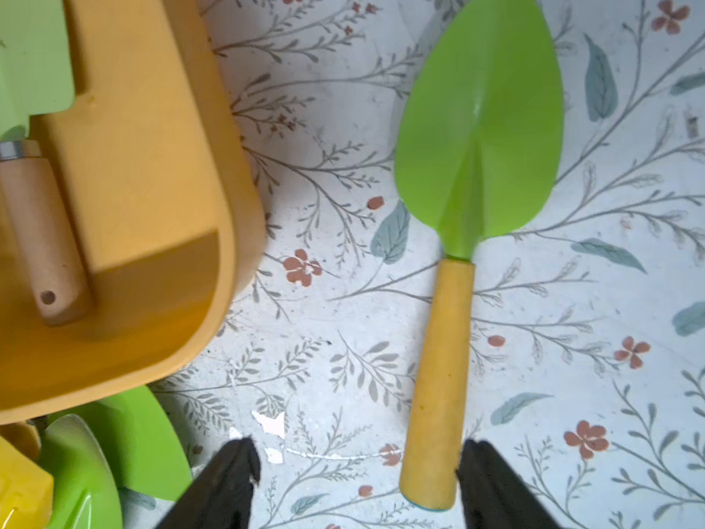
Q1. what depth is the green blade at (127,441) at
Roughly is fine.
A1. 23cm

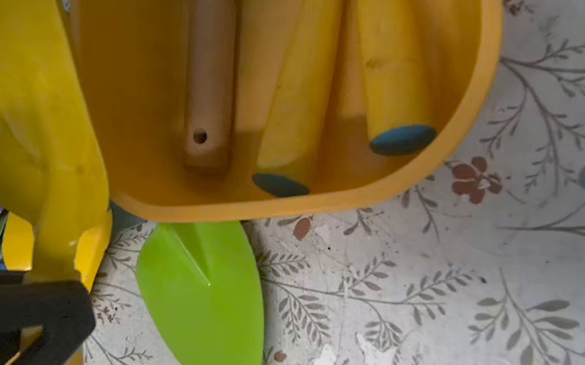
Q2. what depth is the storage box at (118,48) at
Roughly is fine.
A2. 21cm

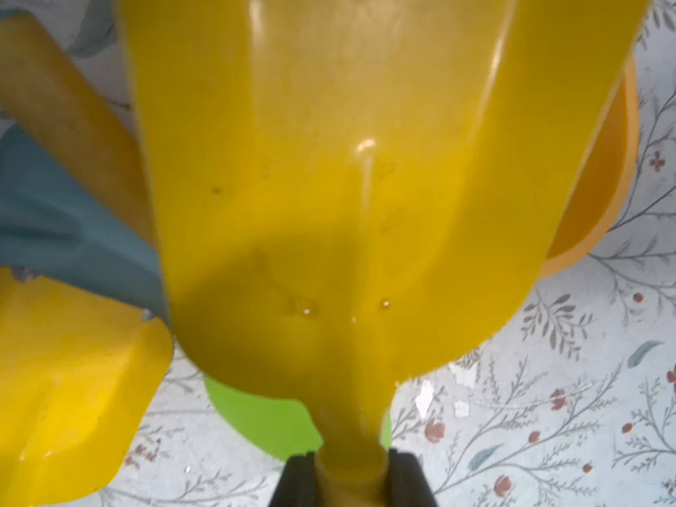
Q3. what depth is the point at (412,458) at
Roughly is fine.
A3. 9cm

